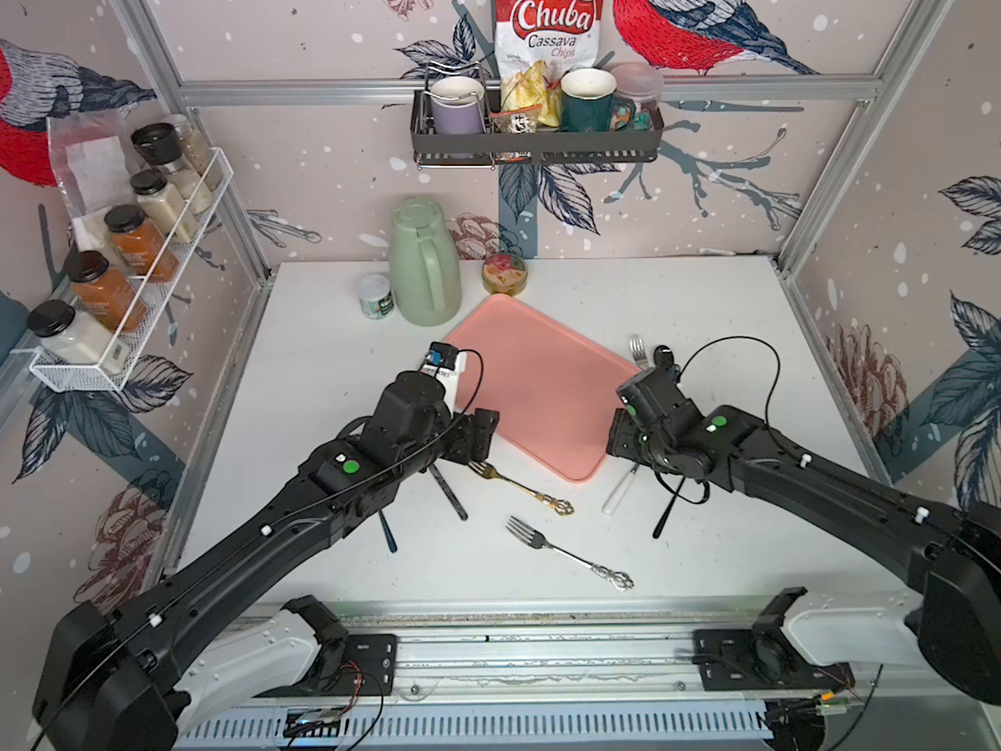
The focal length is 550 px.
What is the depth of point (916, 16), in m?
0.854
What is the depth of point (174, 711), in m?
0.441
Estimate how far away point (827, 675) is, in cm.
72.9
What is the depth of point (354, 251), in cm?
123.5
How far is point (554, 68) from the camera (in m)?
0.865
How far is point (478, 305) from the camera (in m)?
1.159
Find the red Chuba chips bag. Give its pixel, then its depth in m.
(554, 15), 0.806 m
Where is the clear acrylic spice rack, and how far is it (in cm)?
(135, 199), 76.9 cm
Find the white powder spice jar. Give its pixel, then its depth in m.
(71, 336), 0.613 m
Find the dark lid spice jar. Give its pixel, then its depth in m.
(158, 143), 0.797 m
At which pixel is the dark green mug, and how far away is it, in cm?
(589, 100), 80.7 cm
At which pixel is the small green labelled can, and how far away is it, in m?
(376, 299), 1.107 m
